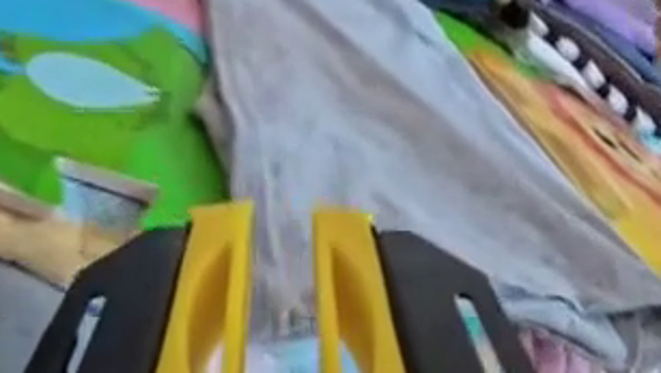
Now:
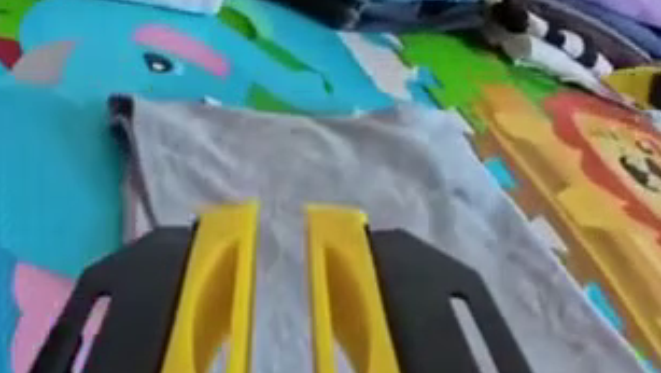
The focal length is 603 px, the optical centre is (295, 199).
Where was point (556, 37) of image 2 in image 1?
[553, 39]
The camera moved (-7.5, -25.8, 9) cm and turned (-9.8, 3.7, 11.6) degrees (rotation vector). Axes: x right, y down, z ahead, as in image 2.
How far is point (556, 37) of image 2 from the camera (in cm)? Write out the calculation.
Match in image 1: (553, 39)
Lens distortion: too large to triangulate
Estimated depth ≈ 77.3 cm
